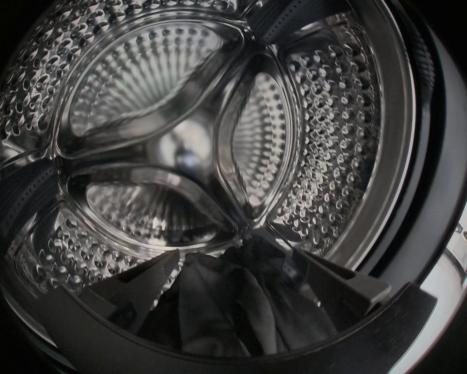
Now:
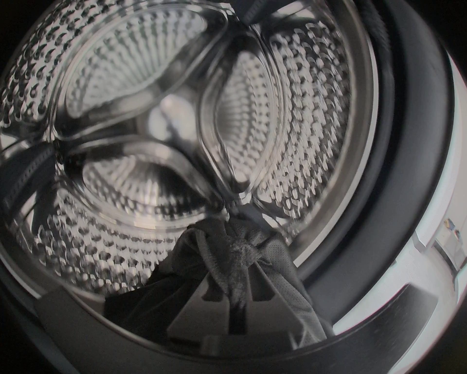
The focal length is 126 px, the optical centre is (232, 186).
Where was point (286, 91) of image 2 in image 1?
[303, 114]
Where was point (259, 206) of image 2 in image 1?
[273, 230]
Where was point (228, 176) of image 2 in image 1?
[242, 201]
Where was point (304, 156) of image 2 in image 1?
[323, 181]
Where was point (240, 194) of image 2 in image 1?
[255, 220]
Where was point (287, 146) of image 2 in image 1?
[304, 170]
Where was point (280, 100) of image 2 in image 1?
[297, 123]
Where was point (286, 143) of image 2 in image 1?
[303, 166]
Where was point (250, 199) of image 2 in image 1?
[263, 223]
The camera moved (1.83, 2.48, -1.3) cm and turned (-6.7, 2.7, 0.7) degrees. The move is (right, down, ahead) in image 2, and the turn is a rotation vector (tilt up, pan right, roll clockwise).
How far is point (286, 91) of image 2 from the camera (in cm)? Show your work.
In image 1: (303, 114)
Lens distortion: too large to triangulate
Depth by eye ≈ 22.7 cm
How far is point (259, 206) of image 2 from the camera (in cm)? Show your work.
In image 1: (273, 230)
Lens distortion: small
Corrected for the turn = (273, 230) rotated by (6.7, -2.7, -0.7) degrees = (266, 213)
Shift in x = 266 - 259 = 7 px, too small to triangulate
Depth by eye ≈ 33.6 cm
